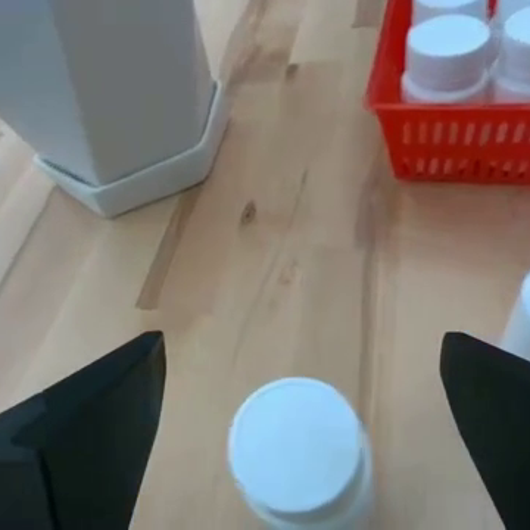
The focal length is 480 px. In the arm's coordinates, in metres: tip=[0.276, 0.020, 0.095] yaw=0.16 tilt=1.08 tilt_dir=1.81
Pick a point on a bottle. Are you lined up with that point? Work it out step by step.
Bottle: at (298, 440)
Where the gripper would land if it went straight down: (319, 429)
Gap right in the picture ≈ -0.007 m
Gap up in the picture ≈ -0.003 m
Picture right, in the arm's axes = (cos(yaw), sin(yaw)) = (cos(0.16), sin(0.16)) = (0.987, 0.159)
Picture up, in the arm's axes = (-sin(yaw), cos(yaw)) = (-0.159, 0.987)
Move = gap right × picture right + gap up × picture up = -0.007 × (0.987, 0.159) + (-0.003) × (-0.159, 0.987) = (-0.006, -0.004) m
New position = tip + move = (0.276, 0.020) + (-0.006, -0.004) = (0.270, 0.016) m
Distance to move = √((-0.006)² + (-0.004)²) = 0.007 m
Lined up (within 0.02 m)? 0.007 < 0.02, so yes
